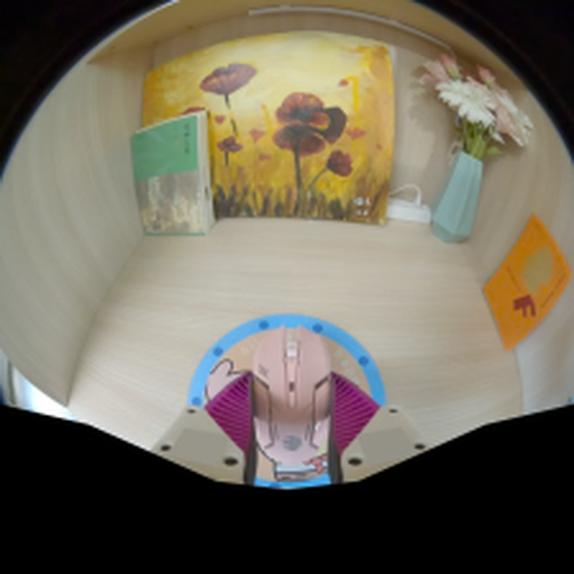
What is the distance between the camera and the light wooden table at (142, 303)? Answer: approx. 30.3 cm
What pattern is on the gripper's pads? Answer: The pads have a pattern of narrow parallel ridges.
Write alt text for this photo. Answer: Fisheye view of a gripper at a pink mouse in a pale wooden nook decorated with a painting and flowers.
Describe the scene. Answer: A gripper with magenta ribbed pads is positioned around a pink computer mouse on a round, blue-edged mat. Behind it, in a pale wood-grain nook, are a green and grey book, a yellow painting, a white power strip and a vase of flowers. An orange diamond-shaped card is on the right wall.
am i right that the green book at (172, 172) is further from camera than the pale pink mouse at (288, 411)
Return a boolean. Answer: true
The turquoise vase at (459, 193) is how far from the camera? Answer: approx. 28.7 cm
